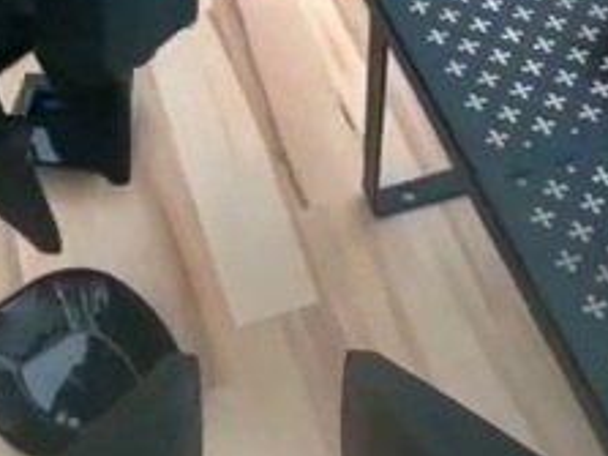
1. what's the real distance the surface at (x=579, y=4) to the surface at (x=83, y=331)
About 9.3 inches
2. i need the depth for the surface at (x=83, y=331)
About 14.9 inches
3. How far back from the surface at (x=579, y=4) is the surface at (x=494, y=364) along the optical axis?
About 2.8 inches
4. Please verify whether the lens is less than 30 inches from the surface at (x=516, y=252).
Yep
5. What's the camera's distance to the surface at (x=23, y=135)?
About 12.0 inches
